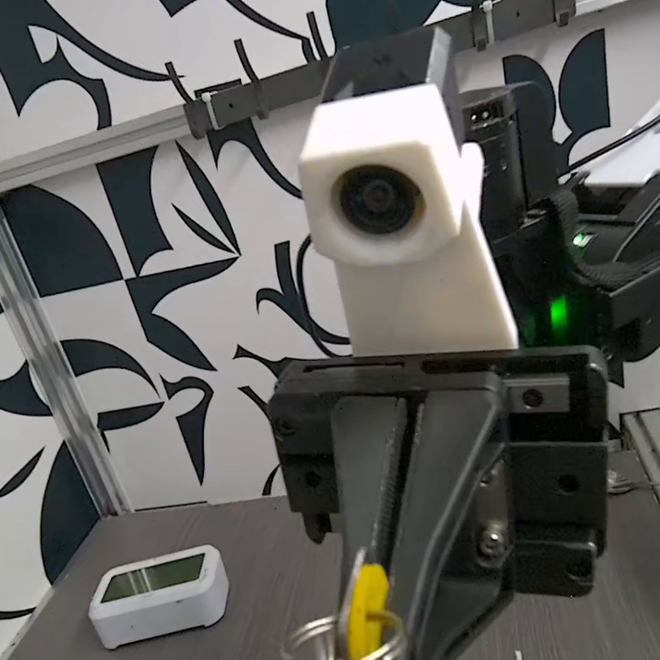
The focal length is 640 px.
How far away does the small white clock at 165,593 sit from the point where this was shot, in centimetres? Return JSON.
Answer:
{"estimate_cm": 66.2}
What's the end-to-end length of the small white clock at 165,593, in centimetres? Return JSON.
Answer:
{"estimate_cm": 14.6}
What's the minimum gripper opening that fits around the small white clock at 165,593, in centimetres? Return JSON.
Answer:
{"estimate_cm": 7.9}
